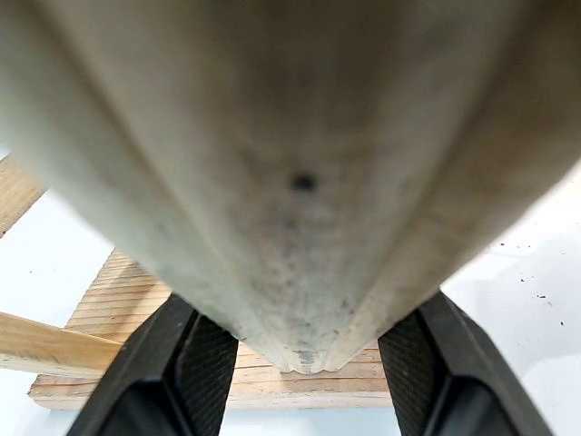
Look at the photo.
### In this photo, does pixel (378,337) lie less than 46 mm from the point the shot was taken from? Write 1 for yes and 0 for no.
0

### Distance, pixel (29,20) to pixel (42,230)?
About 380 mm.

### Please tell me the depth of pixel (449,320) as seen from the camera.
About 62 mm.

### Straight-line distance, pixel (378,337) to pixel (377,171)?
About 59 mm.

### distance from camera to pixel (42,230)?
About 305 mm.

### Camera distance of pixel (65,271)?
About 261 mm.

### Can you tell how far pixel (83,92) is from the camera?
About 31 mm.

